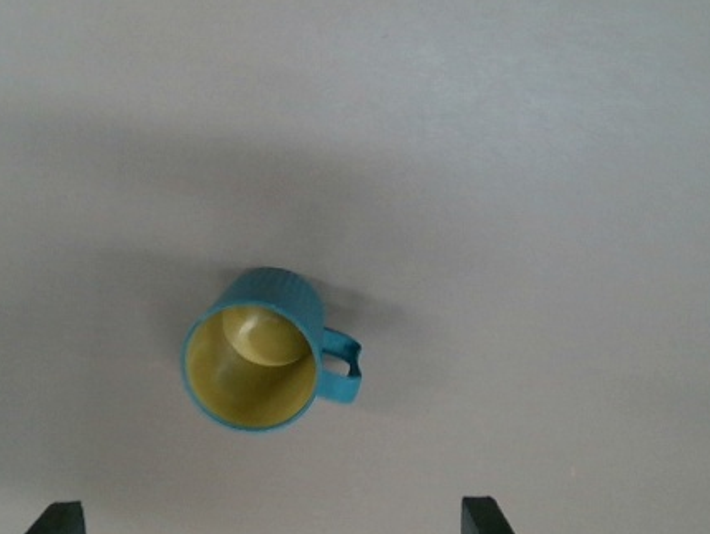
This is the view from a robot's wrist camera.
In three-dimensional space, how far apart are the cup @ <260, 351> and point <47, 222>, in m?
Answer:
0.18 m
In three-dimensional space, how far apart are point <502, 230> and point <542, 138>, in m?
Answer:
0.06 m
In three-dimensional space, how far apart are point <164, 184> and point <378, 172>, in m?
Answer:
0.15 m
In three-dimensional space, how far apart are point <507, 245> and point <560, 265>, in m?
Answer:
0.04 m
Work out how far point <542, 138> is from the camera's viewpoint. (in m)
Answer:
0.42 m
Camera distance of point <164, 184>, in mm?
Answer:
435 mm
